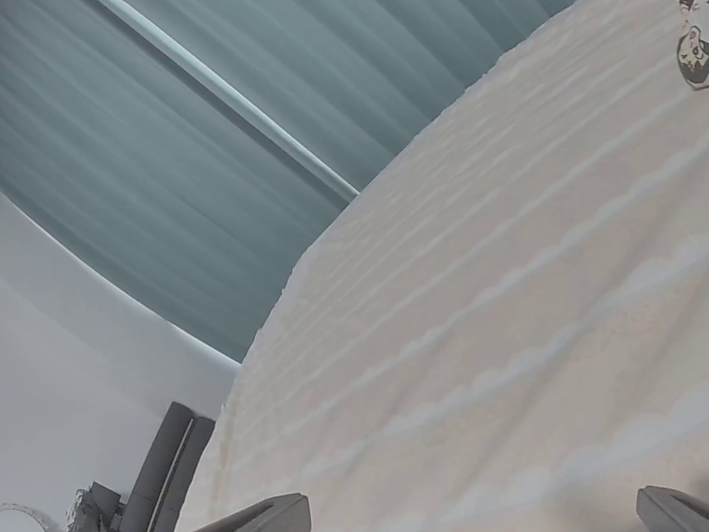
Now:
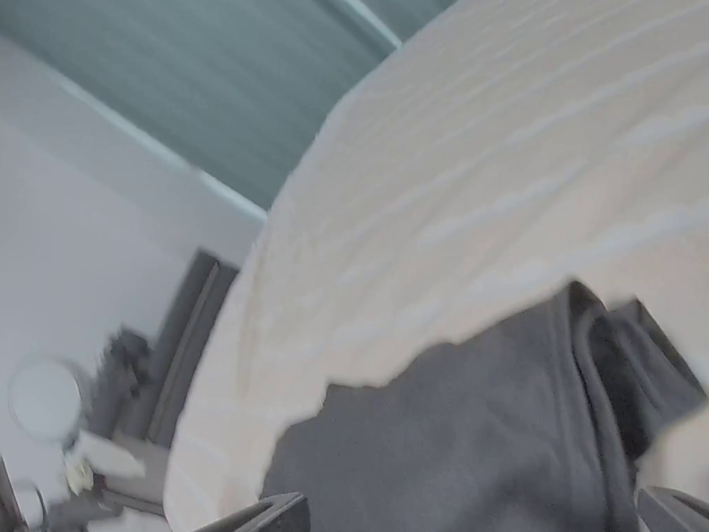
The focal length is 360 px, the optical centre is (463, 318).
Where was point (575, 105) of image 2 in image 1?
[548, 253]
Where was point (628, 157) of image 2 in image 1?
[629, 317]
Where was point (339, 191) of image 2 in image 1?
[305, 356]
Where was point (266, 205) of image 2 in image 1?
[240, 356]
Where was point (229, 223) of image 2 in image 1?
[204, 376]
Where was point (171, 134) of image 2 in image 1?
[143, 286]
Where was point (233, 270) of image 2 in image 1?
[211, 421]
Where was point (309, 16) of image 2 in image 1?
[270, 169]
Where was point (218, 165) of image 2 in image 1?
[190, 317]
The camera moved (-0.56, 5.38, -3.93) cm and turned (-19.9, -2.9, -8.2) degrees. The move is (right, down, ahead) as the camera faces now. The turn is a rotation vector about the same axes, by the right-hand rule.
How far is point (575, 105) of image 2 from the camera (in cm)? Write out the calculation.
Same point in image 1: (548, 253)
Lens distortion: too large to triangulate
Depth by eye ~ 25.9 cm
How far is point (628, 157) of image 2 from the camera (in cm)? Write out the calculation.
Same point in image 1: (629, 317)
Lens distortion: too large to triangulate
Depth by eye ~ 20.0 cm
